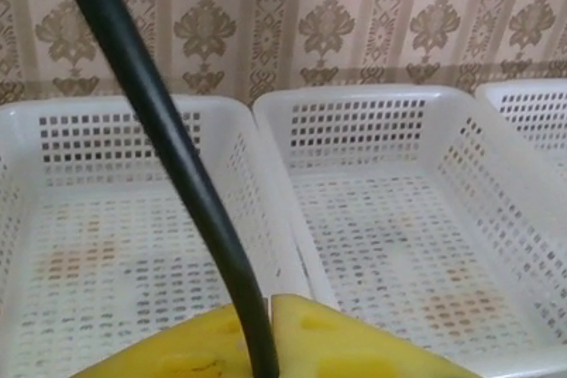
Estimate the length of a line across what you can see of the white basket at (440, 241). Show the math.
Actual size ≈ 36.1 cm
Edges: (296, 90), (564, 368)
Size in the image = √((564 - 296)² + (368 - 90)²) = 386 px
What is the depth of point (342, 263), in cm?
54.6
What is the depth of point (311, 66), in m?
0.66
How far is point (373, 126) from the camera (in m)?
0.65
